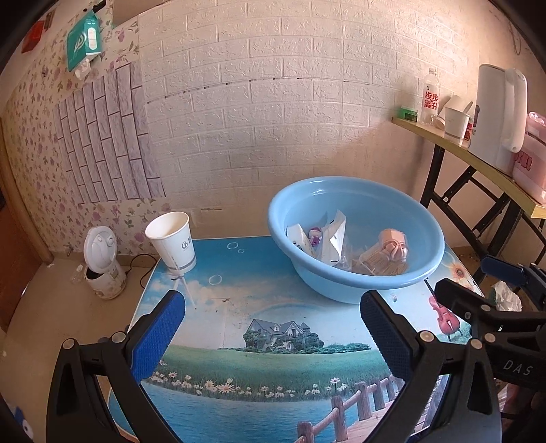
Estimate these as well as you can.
Give the depth of the point at (313, 198) relative to the camera. In millimeters, please.
=> about 364 millimeters
Give the depth of the point at (307, 119) relative to the camera. In millimeters, please.
=> about 620 millimeters
Give the depth of the point at (148, 112) relative to the camera. In millimeters, please.
=> about 581 millimeters
Give the depth of the point at (348, 323) relative to the camera. In millimeters, please.
=> about 238 millimeters
Give the depth of the point at (242, 152) relative to the camera. In millimeters, please.
=> about 697 millimeters
